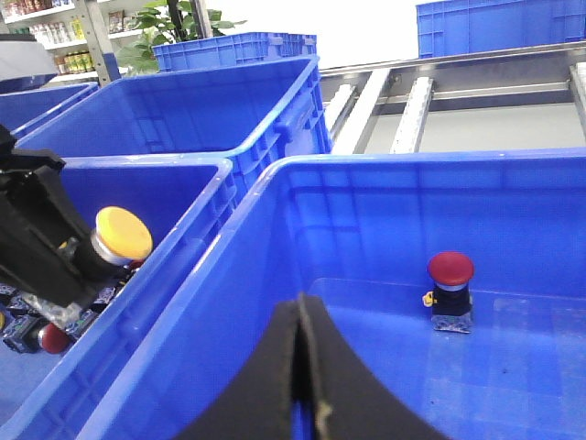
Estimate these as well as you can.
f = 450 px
Operator: Tell me the distance from the viewpoint to point (x=142, y=109).
A: 21.2 in
B: 33.2 in
Robot: B: 33.2 in
Operator: Which of point (x=60, y=424) or point (x=527, y=158) is the shorter distance from the camera?
A: point (x=527, y=158)
B: point (x=60, y=424)
Robot: B: point (x=60, y=424)
Operator: Point (x=537, y=90) vs point (x=358, y=140): how much deeper into the scene is the first?
A: 16.6 in
B: 5.5 in
C: 28.8 in
D: 9.5 in
Robot: B: 5.5 in
Operator: What is the distance between the camera and point (x=183, y=141)?
A: 104.8 in
B: 33.8 in
C: 59.5 in
D: 184.5 in
Robot: B: 33.8 in
Operator: depth from camera for point (x=421, y=394)
A: 10.0 in
B: 14.9 in
Robot: B: 14.9 in
